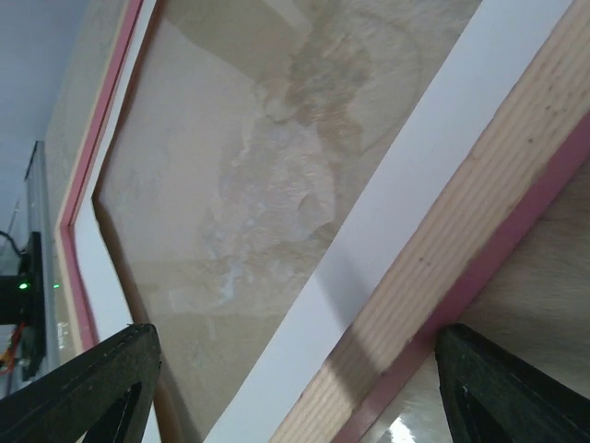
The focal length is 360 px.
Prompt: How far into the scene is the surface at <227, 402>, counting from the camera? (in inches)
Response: Its depth is about 6.3 in.

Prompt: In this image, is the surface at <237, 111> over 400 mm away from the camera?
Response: No.

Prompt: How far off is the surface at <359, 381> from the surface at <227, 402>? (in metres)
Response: It comes to 0.092 m.

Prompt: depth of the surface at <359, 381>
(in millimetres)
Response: It's about 92 mm away.

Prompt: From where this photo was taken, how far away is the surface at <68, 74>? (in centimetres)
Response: The surface at <68, 74> sits about 51.9 cm away.

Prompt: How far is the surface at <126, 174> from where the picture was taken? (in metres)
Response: I'd estimate 0.288 m.

